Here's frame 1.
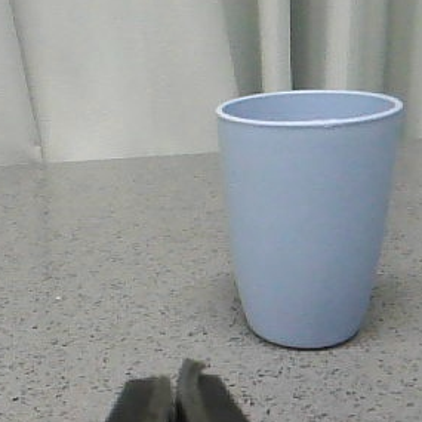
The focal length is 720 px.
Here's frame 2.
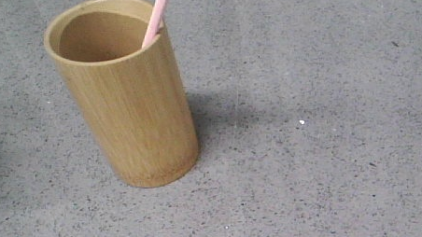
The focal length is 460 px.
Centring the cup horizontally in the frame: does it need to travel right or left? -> Right.
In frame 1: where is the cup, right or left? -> Right.
